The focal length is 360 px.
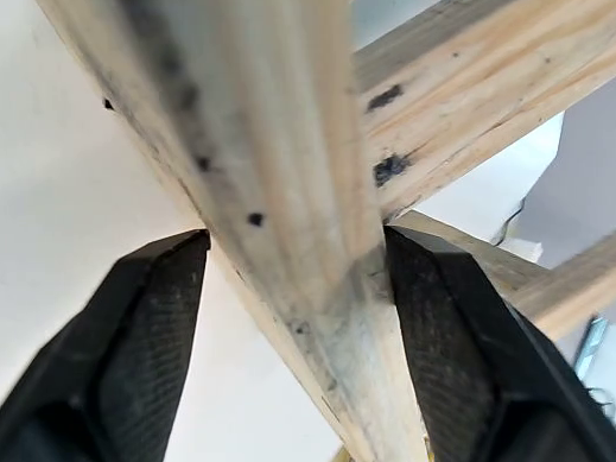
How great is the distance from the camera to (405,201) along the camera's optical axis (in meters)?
0.089

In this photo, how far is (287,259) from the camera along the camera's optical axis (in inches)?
2.89

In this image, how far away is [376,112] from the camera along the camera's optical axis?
2.96 inches

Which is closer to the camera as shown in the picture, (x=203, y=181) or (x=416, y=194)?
(x=203, y=181)

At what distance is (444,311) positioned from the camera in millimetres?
65

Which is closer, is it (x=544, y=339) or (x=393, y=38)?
(x=544, y=339)

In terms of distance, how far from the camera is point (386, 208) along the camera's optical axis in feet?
0.286

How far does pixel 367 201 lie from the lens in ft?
0.252

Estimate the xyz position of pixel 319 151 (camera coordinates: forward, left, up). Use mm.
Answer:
(66, -2, 15)

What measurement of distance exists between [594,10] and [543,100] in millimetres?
22

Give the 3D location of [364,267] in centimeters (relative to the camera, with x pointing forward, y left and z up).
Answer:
(8.6, -1.3, -0.9)

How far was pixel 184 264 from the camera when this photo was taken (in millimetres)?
82

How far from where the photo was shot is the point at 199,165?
61mm

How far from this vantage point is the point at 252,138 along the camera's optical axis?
6.0 centimetres

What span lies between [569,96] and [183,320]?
0.112 metres

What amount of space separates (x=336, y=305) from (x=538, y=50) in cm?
7.5

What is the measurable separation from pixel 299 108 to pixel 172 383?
62mm

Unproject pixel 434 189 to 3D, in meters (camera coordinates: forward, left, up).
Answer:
(0.093, -0.032, 0.011)
